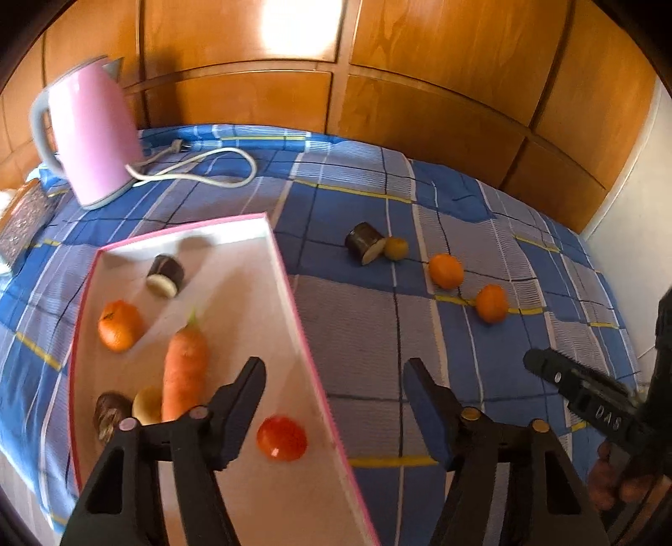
What's the z-distance of pixel [389, 111] from the camera? 14.2 inches.
Report the depth value at the pink-rimmed tray at [286, 291]. 7.3 inches.
Please tell me the depth of the small pale fruit at [147, 405] as seen from the camera. 4.8 inches.
I want to know how far the pink-rimmed tray at [286, 291] is from the small pale fruit at [147, 405]. 5.1 inches.
From this vantage point, how far off is the blue checked cloth at [360, 318]? 8.6 inches.
How much more distant than the carrot at [184, 370] is the small yellow-green fruit at [396, 248]? 4.6 inches.
Need depth of the tomato at [281, 437] from the camera. 5.1 inches.
What depth does the camera see pixel [512, 283] at? 11.0 inches.
